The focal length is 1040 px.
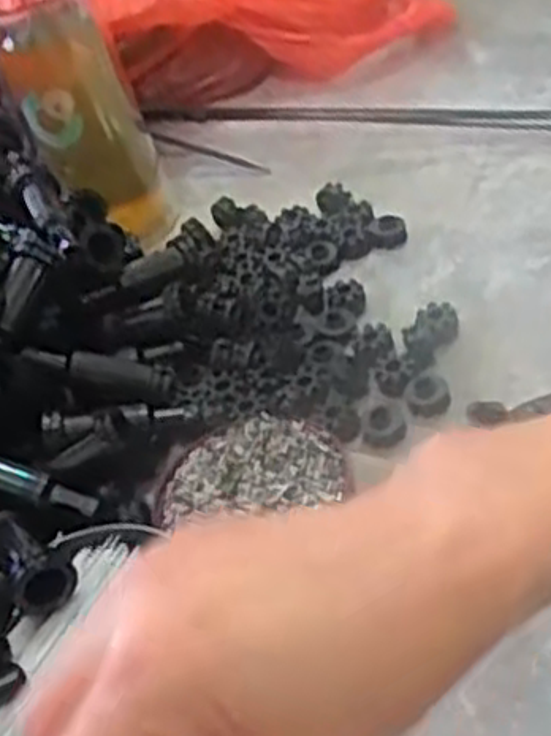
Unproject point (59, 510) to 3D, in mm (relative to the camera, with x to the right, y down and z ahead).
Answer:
(-83, 56, 411)

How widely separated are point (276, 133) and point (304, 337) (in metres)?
0.19

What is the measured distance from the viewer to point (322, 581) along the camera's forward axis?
242mm

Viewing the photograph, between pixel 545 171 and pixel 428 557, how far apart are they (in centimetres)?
36.4

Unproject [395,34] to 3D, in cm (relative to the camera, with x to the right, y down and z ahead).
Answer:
(7.9, -21.7, 69.2)

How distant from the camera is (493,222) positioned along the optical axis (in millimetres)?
535

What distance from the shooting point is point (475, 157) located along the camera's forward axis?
1.934 ft

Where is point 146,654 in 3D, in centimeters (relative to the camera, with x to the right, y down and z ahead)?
(-2.9, 6.4, 23.3)

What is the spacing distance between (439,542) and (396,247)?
306mm

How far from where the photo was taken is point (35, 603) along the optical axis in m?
0.38

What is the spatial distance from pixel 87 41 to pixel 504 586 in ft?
1.32

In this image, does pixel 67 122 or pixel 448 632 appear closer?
pixel 448 632

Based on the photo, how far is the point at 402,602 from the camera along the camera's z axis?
24.1 cm

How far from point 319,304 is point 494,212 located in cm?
11.0

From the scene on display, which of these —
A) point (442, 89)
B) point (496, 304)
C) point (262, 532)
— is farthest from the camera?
point (442, 89)

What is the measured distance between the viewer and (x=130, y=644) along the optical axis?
235 mm

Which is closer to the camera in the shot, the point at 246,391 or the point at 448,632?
the point at 448,632

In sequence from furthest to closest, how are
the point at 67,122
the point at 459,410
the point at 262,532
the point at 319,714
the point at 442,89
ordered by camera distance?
the point at 442,89
the point at 67,122
the point at 459,410
the point at 262,532
the point at 319,714

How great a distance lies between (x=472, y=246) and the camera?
0.53 metres

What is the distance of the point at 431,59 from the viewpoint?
2.219ft

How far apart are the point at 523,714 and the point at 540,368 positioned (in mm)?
169

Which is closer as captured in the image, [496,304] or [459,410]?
[459,410]

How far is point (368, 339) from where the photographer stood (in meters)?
0.48
